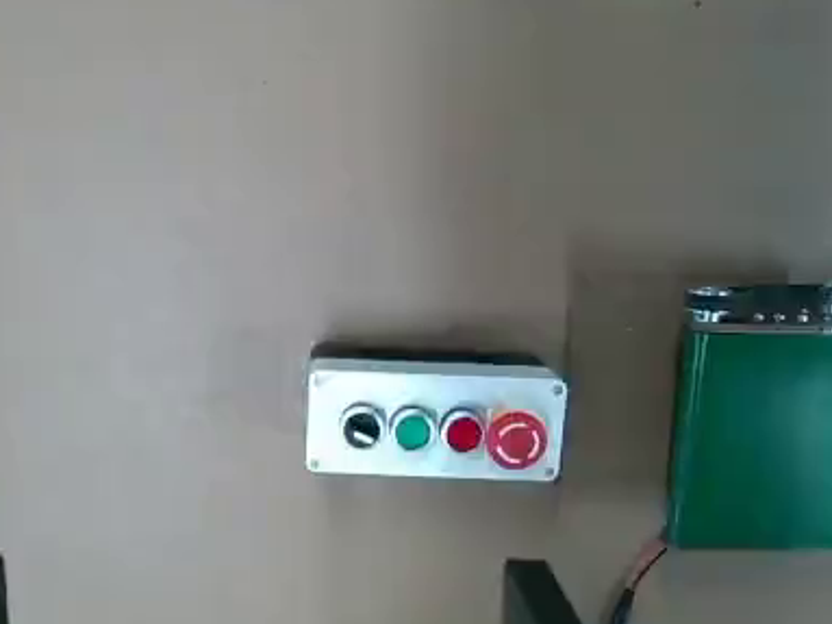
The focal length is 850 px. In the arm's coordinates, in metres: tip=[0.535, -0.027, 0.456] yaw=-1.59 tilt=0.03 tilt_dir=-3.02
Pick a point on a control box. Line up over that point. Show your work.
Control box: at (385, 416)
Going straight down, the gripper lands at: (302, 270)
Error right in the picture ≈ 0.056 m
Error up in the picture ≈ -0.088 m
Picture right, in the arm's axes = (cos(yaw), sin(yaw)) = (cos(-1.59), sin(-1.59)) = (-0.019, -1.000)
Picture up, in the arm's axes = (-sin(yaw), cos(yaw)) = (1.000, -0.019)
Move = error right × picture right + error up × picture up = 0.056 × (-0.019, -1.000) + (-0.088) × (1.000, -0.019) = (-0.089, -0.054) m
Goal = tip + move = (0.535, -0.027) + (-0.089, -0.054) = (0.446, -0.081) m
Length of the move = √((-0.089)² + (-0.054)²) = 0.104 m
Lined up before moving (within 0.02 m)? 0.104 ≥ 0.02, so no
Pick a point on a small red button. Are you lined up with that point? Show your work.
Small red button: at (515, 440)
Going straight down, the gripper lands at: (302, 270)
Error right in the picture ≈ 0.139 m
Error up in the picture ≈ -0.100 m
Picture right, in the arm's axes = (cos(yaw), sin(yaw)) = (cos(-1.59), sin(-1.59)) = (-0.019, -1.000)
Picture up, in the arm's axes = (-sin(yaw), cos(yaw)) = (1.000, -0.019)
Move = error right × picture right + error up × picture up = 0.139 × (-0.019, -1.000) + (-0.100) × (1.000, -0.019) = (-0.103, -0.137) m
Goal = tip + move = (0.535, -0.027) + (-0.103, -0.137) = (0.432, -0.164) m
Length of the move = √((-0.103)² + (-0.137)²) = 0.171 m
Lined up (within 0.02 m)? 0.171 ≥ 0.02, so no
